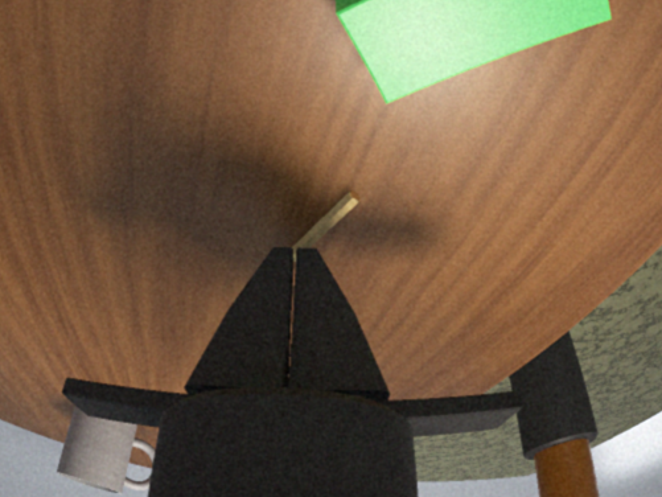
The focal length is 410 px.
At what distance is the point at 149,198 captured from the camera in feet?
0.460

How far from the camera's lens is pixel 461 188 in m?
0.136

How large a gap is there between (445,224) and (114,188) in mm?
125

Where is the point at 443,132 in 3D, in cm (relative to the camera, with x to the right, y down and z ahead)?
(3.5, -3.6, 12.0)

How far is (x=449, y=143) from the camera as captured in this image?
122mm

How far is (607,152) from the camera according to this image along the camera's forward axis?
121 mm

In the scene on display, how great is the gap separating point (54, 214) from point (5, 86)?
6.2 cm

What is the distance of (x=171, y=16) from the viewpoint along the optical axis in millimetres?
92

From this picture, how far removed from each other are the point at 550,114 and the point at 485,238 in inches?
2.26

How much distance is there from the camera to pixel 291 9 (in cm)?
9.2

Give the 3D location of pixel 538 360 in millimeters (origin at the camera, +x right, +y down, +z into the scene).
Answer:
(235, 126, 409)

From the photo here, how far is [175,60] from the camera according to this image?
101 millimetres

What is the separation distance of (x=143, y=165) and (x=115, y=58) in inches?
1.60

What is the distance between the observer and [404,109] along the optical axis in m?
0.114
